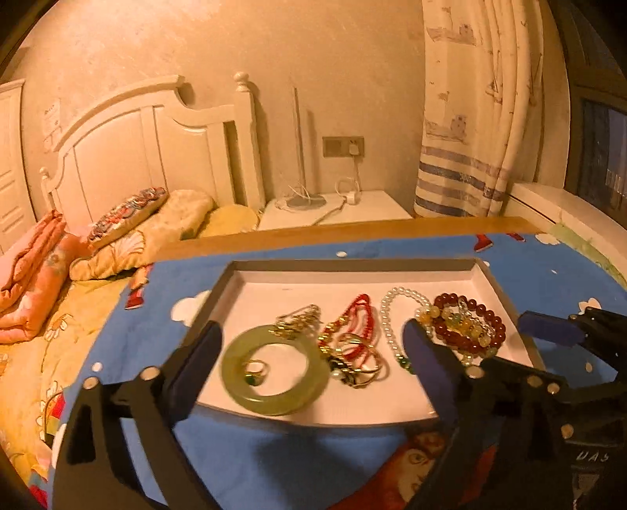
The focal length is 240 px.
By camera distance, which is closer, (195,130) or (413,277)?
(413,277)

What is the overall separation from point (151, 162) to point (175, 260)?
0.850m

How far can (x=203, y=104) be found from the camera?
0.789 meters

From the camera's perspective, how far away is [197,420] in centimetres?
13.6

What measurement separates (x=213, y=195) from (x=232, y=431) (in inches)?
38.86

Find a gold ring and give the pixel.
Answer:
(255, 369)

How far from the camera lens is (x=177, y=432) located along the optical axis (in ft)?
0.408

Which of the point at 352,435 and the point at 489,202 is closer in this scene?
the point at 352,435

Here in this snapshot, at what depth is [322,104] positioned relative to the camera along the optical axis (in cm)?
83.1

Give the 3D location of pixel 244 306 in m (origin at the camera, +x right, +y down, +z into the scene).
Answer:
(-0.071, 0.051, 0.243)

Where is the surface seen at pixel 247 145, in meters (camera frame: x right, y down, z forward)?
(-0.255, -0.435, 0.846)

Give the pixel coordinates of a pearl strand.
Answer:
(392, 314)

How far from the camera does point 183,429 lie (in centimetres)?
12.8

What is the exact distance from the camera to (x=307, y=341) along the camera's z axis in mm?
179

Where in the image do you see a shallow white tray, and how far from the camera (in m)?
(353,281), 0.261 m

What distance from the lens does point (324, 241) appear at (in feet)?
1.144

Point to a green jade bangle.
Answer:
(274, 371)

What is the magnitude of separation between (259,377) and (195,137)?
97.9 cm

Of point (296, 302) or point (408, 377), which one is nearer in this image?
point (408, 377)

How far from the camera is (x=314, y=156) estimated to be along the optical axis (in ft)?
3.104

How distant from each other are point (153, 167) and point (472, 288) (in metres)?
1.184
